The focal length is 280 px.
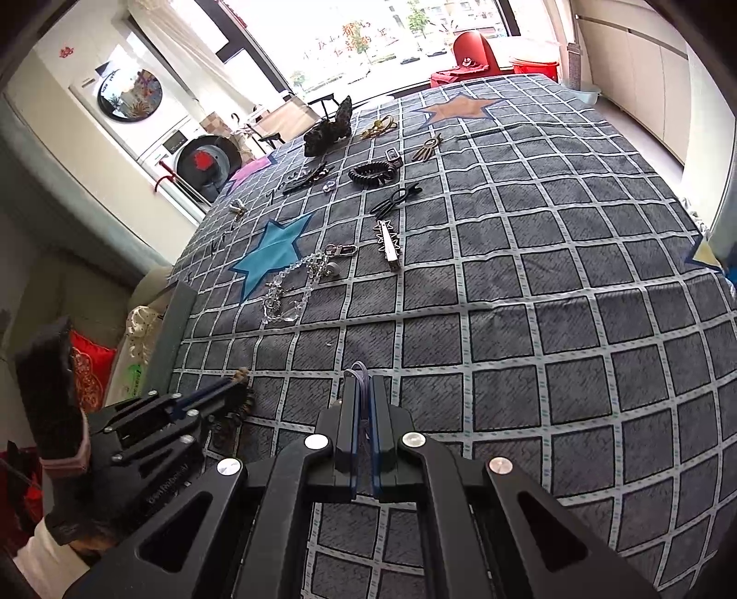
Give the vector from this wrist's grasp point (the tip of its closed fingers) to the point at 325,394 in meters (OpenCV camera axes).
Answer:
(-0.025, 0.017, 0.055)

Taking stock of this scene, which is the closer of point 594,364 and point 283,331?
point 594,364

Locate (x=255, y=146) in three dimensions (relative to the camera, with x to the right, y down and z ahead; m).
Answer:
(-0.796, -1.277, 1.766)

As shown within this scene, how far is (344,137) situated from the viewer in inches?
16.35

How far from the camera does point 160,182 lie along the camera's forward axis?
1.002 meters

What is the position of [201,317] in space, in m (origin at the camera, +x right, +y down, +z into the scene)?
(-0.195, 0.003, 0.311)

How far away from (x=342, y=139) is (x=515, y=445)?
48.2 cm

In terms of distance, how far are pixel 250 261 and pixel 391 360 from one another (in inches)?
9.22

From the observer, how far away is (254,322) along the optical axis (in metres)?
0.254

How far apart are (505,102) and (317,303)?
1.267ft

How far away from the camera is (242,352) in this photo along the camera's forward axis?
0.244 meters

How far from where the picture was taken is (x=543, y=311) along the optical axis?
5.62 inches

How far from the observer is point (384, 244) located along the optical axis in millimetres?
220

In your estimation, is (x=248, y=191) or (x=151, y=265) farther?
(x=151, y=265)

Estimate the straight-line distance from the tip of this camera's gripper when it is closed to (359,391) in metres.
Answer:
0.015

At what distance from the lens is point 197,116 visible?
4.735ft

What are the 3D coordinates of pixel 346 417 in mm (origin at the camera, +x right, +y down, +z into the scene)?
(-5, 35, 93)

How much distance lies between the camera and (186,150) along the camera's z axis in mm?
1320

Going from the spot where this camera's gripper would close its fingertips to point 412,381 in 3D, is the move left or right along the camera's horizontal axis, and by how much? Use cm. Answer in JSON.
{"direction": "right", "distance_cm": 3.0}

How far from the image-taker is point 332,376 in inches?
7.41

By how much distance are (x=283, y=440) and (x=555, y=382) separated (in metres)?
0.175

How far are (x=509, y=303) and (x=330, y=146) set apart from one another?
401 millimetres

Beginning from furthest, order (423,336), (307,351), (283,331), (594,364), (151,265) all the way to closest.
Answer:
(151,265)
(283,331)
(307,351)
(423,336)
(594,364)

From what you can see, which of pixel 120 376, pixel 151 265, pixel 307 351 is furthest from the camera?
pixel 151 265

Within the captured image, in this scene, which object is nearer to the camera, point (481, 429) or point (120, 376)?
point (481, 429)

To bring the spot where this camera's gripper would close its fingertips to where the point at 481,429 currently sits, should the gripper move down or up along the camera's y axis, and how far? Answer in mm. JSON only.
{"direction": "down", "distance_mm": 23}

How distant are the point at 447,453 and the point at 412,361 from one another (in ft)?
0.310
